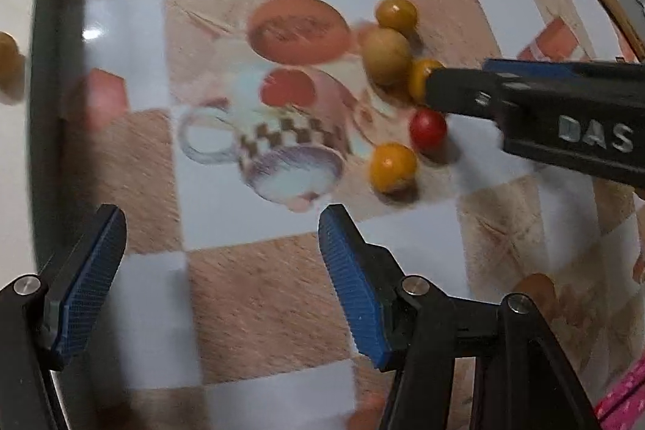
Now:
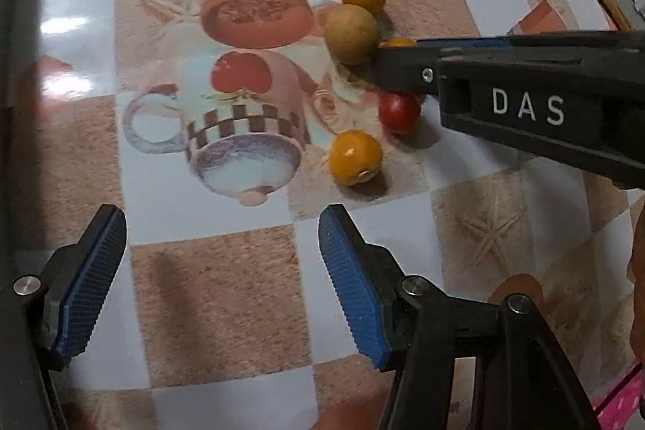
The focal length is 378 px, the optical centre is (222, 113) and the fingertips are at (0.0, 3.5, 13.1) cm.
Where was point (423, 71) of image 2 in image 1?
[476, 94]
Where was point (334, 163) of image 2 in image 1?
[374, 172]
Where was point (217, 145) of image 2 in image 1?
[267, 156]
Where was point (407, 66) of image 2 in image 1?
[459, 89]
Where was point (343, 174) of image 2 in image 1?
[382, 182]
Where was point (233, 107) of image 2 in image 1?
[281, 120]
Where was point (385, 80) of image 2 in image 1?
[435, 100]
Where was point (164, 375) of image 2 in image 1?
[216, 371]
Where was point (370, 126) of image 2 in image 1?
[404, 138]
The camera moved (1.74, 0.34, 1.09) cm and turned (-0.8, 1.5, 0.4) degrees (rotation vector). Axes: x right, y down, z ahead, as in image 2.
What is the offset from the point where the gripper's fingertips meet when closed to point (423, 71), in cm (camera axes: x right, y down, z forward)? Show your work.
In image 1: (476, 94)
Lens distortion: too large to triangulate
Depth by eye ~ 12.1 cm
Right of the camera ~ 7.2 cm
Down from the camera ~ -1.5 cm
From the fingertips = (right, down, depth) - fingertips = (7.2, -1.5, 12.1) - (0.0, 3.5, 13.1) = (7.2, -5.0, -1.0) cm
If I closed now, would that point be between the fingertips? no
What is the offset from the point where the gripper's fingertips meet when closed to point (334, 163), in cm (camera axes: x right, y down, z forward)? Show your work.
In image 1: (374, 172)
Lens distortion: too large to triangulate
Depth by eye ~ 14.0 cm
Right of the camera ~ 4.3 cm
Down from the camera ~ 1.9 cm
From the fingertips = (right, down, depth) - fingertips = (4.3, 1.9, 14.0) - (0.0, 3.5, 13.1) = (4.3, -1.6, 0.9) cm
If I closed now, would that point be between the fingertips? maybe
